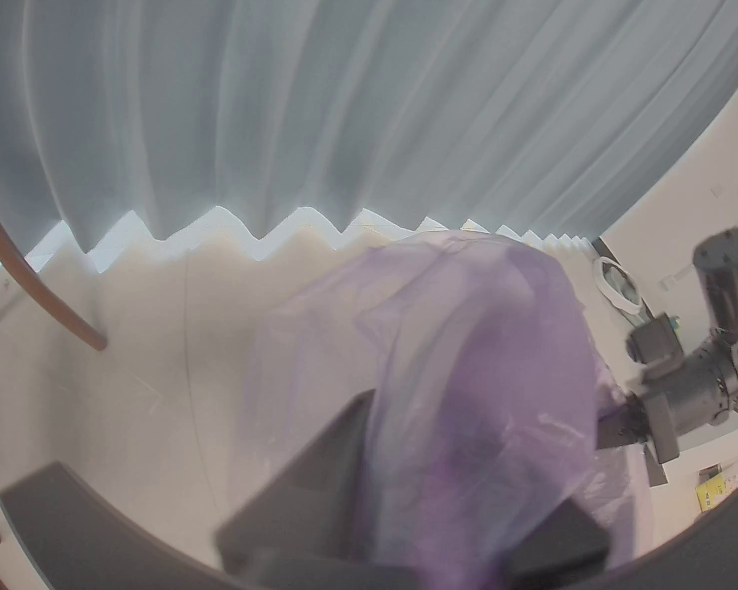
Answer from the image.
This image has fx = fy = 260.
Input: Which one is closer to the lens, the surface at (475, 132) or the surface at (293, 214), in this image? Tell me briefly.
Output: The surface at (475, 132) is the nearer one.
Input: Which one is closer to the lens, the surface at (193, 327) or the surface at (645, 283), in this image? Tell me briefly.
Output: The surface at (193, 327) is the nearer one.
Input: Which one is closer to the lens, the surface at (347, 131) or the surface at (265, 221), in this image? Tell me briefly.
Output: The surface at (347, 131) is the nearer one.
Input: Estimate depth: the surface at (347, 145). Tell me briefly.
Output: That's 0.478 m.
Input: Measure how far the surface at (475, 132) and the surface at (347, 131) are from each other. Tell me briefly.
Output: Close to 0.280 m.
